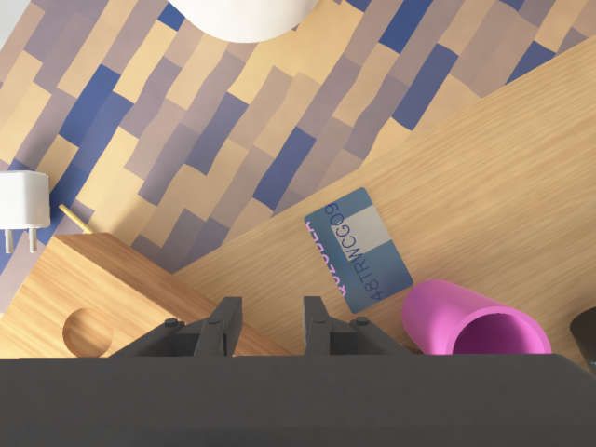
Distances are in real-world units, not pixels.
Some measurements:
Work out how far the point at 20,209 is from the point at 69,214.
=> 0.030 m
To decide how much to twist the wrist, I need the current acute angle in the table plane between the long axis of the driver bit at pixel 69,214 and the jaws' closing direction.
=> 41 degrees
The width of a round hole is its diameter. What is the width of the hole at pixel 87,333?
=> 0.033 m
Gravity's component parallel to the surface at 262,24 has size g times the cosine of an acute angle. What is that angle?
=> 11 degrees
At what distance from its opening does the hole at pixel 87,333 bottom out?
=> 0.006 m
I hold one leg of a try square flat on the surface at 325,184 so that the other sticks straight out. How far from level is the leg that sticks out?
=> 85 degrees
